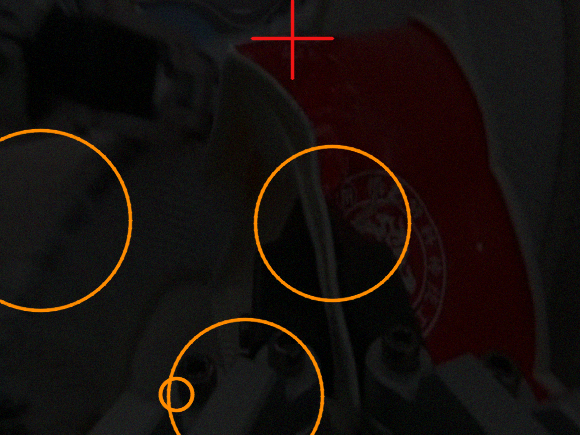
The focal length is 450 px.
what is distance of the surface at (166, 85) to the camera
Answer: 17.2 centimeters, roughly.
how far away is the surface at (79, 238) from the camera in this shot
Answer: The surface at (79, 238) sits about 16.9 centimeters away.
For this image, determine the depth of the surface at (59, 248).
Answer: I'd say 16.1 centimeters.
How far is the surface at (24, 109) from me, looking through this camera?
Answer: Somewhere near 16.7 centimeters.
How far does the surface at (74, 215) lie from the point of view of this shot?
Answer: Somewhere near 16.8 centimeters.
